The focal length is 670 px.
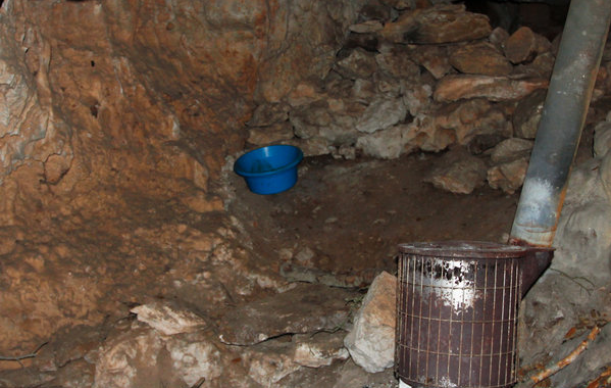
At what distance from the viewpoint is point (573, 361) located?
4.31 meters

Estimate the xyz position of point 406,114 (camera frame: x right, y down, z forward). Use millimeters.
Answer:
(1114, -874, 7404)

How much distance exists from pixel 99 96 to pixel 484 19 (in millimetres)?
4234

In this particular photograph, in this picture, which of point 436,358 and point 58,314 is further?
point 58,314

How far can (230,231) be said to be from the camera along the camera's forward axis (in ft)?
20.0

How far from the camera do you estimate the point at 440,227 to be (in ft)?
20.8

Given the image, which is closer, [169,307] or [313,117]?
[169,307]

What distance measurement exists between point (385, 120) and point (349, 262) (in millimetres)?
1858

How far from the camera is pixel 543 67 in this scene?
714 cm

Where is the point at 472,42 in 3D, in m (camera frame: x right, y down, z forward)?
(1.84, -1.67, 7.38)

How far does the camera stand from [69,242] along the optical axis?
537 centimetres

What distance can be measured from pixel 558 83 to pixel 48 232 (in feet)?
13.5

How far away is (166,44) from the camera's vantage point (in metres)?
6.74

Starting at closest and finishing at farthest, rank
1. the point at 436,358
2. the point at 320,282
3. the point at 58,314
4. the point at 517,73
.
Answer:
the point at 436,358
the point at 58,314
the point at 320,282
the point at 517,73

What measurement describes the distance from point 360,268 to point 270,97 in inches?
91.8

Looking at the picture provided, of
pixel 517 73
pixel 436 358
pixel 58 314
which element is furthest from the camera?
pixel 517 73

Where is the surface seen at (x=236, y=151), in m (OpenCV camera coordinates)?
(-0.74, -0.45, 7.08)

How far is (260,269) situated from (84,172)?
5.74ft

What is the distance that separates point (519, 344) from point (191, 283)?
104 inches

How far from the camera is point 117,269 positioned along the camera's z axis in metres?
5.46

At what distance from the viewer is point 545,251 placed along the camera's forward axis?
4.33 meters

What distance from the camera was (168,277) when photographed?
558cm

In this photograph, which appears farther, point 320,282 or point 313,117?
point 313,117
